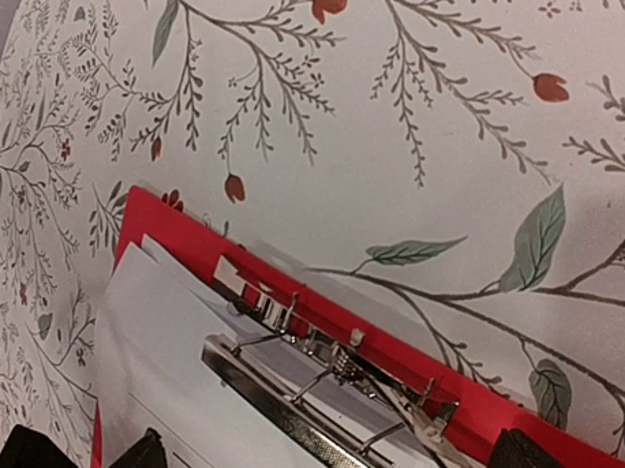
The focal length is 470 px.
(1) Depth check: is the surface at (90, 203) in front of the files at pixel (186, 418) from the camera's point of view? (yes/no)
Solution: No
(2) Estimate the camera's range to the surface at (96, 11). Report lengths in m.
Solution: About 0.253 meters
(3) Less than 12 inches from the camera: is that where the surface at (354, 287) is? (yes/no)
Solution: Yes
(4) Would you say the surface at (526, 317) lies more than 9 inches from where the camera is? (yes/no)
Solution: No
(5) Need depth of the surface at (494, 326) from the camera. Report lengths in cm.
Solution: About 11.0 centimeters
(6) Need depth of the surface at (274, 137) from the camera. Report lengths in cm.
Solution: About 15.6 centimeters
